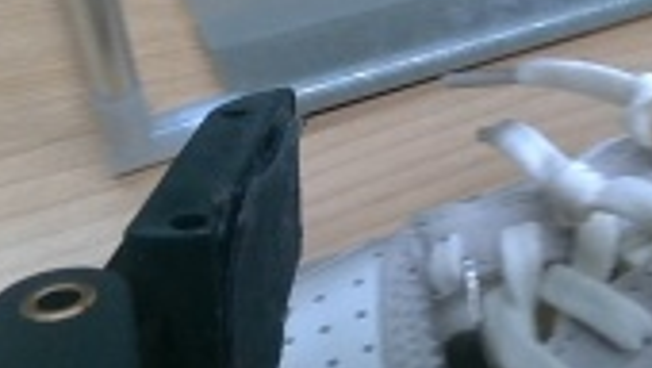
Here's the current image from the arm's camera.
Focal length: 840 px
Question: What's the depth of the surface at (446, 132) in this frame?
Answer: 0.219 meters

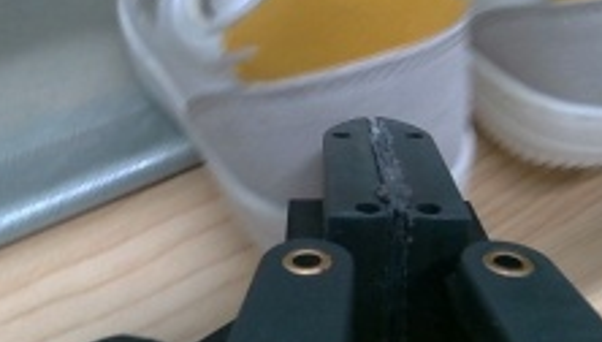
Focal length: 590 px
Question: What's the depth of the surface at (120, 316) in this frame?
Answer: 0.156 meters

